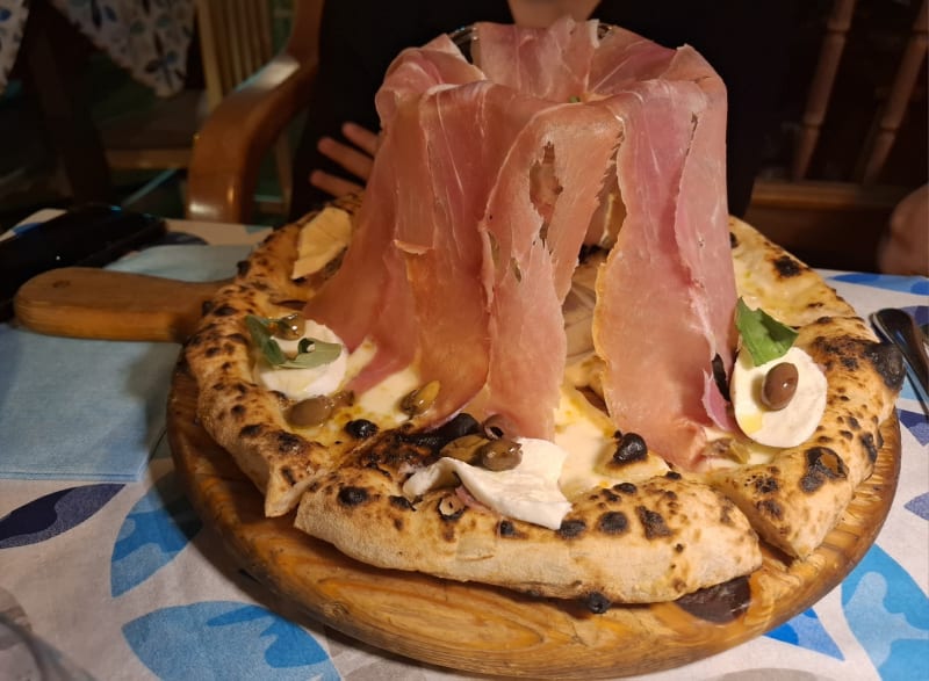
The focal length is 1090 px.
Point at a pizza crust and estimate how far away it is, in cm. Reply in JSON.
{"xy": [604, 519], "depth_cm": 41.8}
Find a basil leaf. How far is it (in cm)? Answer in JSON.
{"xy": [278, 355], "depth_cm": 49.4}
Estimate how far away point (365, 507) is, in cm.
42.5
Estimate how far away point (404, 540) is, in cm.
41.8
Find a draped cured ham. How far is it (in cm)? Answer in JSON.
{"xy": [530, 224], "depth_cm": 46.1}
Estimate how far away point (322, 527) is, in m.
0.429
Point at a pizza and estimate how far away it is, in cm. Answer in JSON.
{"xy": [545, 339], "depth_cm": 46.9}
